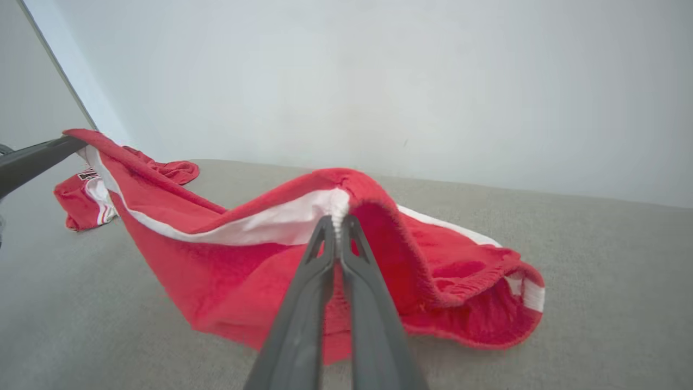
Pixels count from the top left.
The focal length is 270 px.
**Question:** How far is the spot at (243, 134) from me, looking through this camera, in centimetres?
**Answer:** 75.3

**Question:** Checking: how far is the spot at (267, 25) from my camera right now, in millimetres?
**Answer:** 574

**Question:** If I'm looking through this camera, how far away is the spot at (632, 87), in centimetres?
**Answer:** 34.4

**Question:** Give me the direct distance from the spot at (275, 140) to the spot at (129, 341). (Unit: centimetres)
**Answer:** 53.7

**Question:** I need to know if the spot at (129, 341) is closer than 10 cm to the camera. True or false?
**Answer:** false

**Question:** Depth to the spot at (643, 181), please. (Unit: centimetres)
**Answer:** 37.4

